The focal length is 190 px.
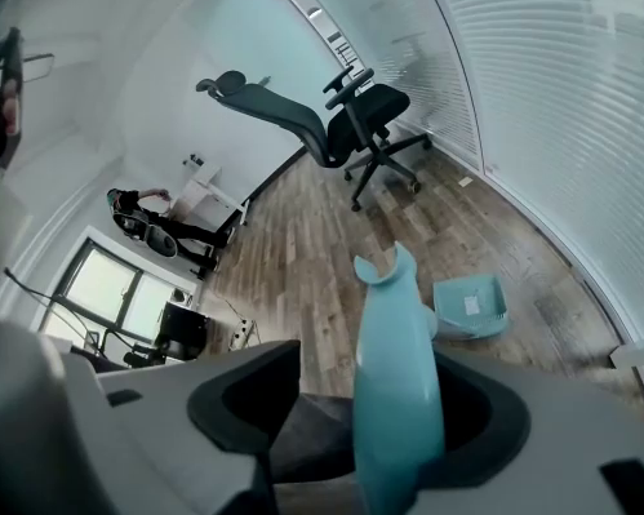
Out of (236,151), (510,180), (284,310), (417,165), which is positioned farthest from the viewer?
(236,151)

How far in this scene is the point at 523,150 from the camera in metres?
0.369

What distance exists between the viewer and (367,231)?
1086 mm

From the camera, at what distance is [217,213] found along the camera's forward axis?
305.8cm

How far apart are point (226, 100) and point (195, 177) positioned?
6.015ft

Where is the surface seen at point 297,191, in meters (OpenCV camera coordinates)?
(-0.273, -0.699, 2.027)

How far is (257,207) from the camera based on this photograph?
269.5 cm

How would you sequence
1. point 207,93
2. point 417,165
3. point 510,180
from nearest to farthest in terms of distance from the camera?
point 510,180 → point 417,165 → point 207,93

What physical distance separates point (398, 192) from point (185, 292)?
3062 millimetres

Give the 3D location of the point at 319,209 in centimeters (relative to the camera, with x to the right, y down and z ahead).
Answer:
(-2.6, -38.6, 155.0)

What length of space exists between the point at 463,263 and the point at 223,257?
2797 mm

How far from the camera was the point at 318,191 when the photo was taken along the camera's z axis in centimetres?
173.4

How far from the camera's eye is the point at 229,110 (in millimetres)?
1993

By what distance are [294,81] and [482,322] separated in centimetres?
277.2

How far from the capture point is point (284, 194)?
225.9 centimetres

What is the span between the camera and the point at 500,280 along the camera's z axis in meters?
0.517

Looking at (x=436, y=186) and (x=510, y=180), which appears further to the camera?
(x=436, y=186)

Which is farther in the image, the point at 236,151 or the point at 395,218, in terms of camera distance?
the point at 236,151

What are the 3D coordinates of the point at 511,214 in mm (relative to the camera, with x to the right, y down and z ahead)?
(762, -172, 552)

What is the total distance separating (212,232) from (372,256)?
2.601m

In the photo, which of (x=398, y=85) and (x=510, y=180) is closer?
(x=510, y=180)

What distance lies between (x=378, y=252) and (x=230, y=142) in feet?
8.268

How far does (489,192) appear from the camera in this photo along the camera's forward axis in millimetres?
653
